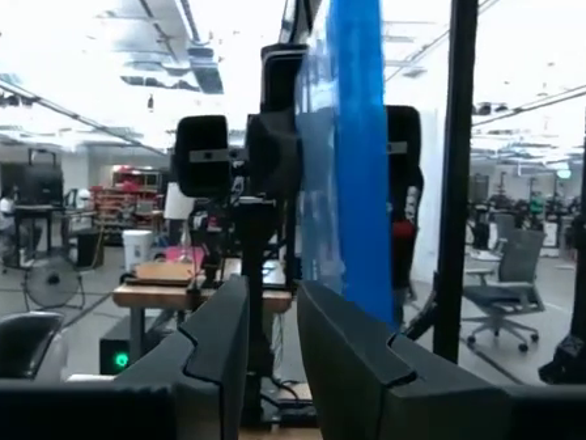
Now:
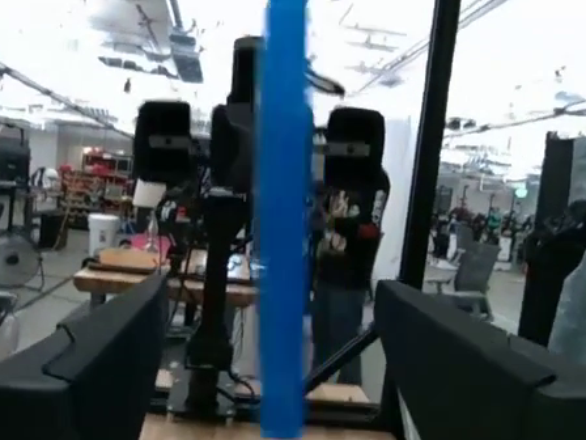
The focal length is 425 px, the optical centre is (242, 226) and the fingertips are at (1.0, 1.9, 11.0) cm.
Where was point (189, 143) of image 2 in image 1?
[228, 155]
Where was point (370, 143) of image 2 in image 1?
[407, 139]
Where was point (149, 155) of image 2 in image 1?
[190, 170]
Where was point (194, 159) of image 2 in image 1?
[232, 170]
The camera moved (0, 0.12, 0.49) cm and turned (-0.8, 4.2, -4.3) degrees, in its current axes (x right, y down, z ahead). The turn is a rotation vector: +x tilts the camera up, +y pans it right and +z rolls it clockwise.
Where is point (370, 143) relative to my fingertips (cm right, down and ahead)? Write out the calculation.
Match in image 1: (407, 139)
Lens distortion: small
Without the rotation = (407, 139) rotated by (0.8, -4.2, 4.3) degrees = (379, 146)
Shift in x = 379 - 370 = 9 px, too small to triangulate
Depth ≈ 33.7 cm
Right of the camera ≈ 10.3 cm
Down from the camera ≈ -6.6 cm
Offset = (right, down, depth) - fingertips = (10.3, -6.6, 33.7) - (1.0, 1.9, 11.0) = (9.3, -8.5, 22.7) cm
Would closing now pinch that exact spot? no
